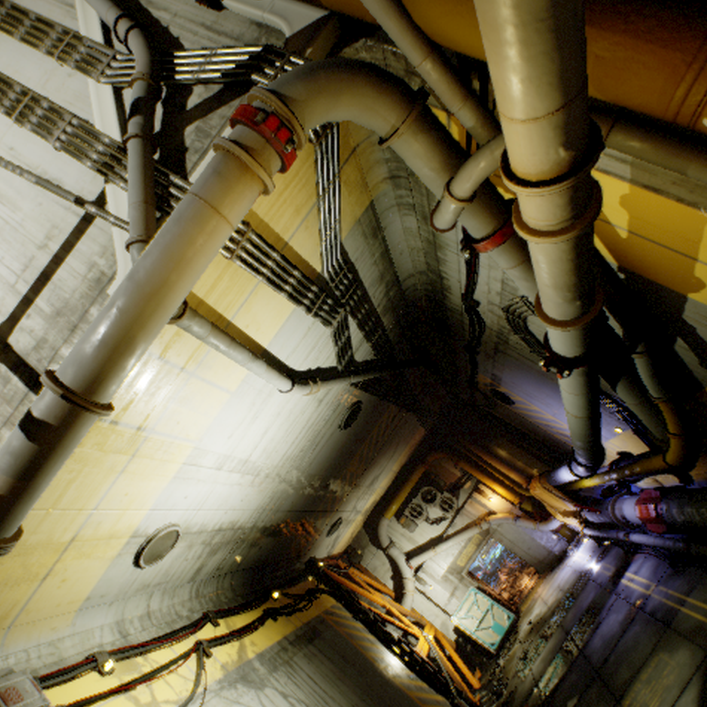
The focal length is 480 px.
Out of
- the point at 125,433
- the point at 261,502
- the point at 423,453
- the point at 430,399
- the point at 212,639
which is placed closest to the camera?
the point at 125,433

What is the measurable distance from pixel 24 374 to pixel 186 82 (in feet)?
11.8

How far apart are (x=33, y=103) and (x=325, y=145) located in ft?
11.8

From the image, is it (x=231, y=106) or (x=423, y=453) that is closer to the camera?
(x=231, y=106)

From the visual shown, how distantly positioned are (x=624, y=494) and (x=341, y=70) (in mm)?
12569

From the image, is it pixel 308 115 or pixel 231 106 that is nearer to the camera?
pixel 308 115

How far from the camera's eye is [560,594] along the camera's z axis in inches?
585

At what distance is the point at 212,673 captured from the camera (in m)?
7.58

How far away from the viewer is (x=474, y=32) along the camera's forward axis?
13.1ft

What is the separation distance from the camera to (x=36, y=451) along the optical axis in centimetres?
391

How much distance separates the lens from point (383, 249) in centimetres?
842

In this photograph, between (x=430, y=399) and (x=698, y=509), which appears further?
(x=430, y=399)

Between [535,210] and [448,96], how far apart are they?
5.21ft

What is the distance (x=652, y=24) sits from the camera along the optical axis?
3.32 meters

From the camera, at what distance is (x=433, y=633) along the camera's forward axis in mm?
17915

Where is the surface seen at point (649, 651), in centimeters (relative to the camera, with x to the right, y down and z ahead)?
(500, 505, 773)

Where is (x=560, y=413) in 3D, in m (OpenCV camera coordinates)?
(5.26, 1.58, 12.19)

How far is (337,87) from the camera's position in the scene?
4.52 meters

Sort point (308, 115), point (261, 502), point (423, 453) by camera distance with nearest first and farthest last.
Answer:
1. point (308, 115)
2. point (261, 502)
3. point (423, 453)

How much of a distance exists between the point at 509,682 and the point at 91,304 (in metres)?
15.4

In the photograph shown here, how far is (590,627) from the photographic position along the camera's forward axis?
10.8m

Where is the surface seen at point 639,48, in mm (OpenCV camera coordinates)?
(1870, -1975, 3386)

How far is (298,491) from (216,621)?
3406mm
